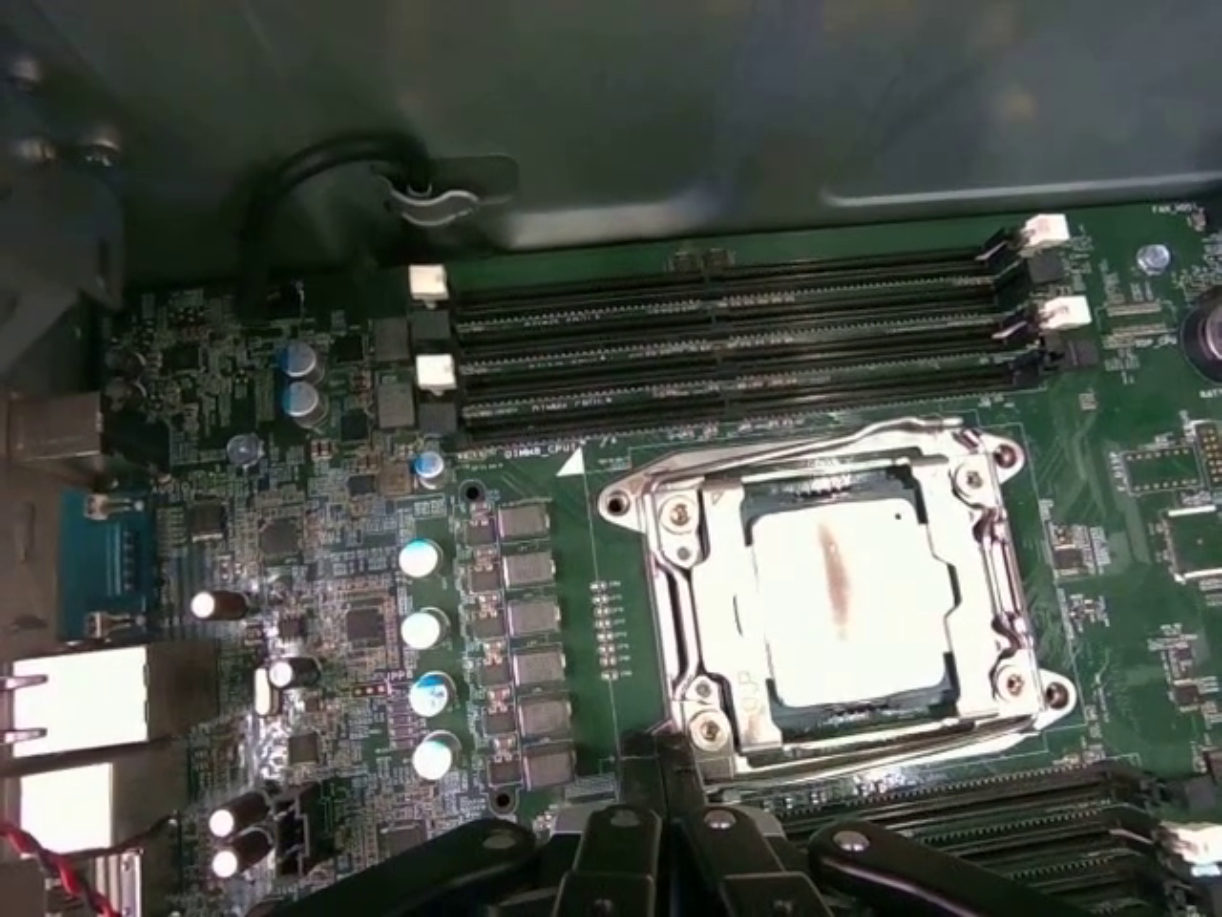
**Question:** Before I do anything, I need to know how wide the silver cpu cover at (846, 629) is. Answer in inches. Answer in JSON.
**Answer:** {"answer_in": 3.3}

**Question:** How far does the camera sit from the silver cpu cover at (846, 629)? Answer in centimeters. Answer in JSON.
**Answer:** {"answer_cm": 16.4}

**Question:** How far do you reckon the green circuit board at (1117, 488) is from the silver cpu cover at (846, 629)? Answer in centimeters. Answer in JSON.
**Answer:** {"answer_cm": 8.1}

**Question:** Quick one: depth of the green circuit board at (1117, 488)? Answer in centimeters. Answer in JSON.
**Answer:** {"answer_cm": 18.2}

